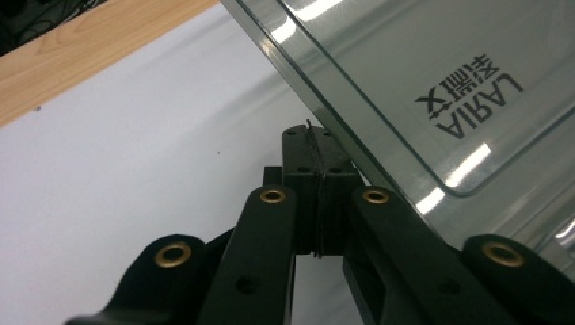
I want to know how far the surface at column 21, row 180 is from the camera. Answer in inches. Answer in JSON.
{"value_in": 5.4}
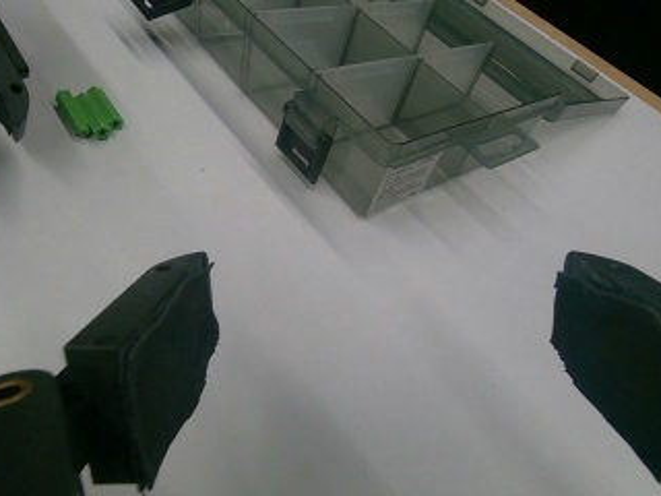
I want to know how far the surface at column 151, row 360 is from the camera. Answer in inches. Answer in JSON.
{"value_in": 2.7}
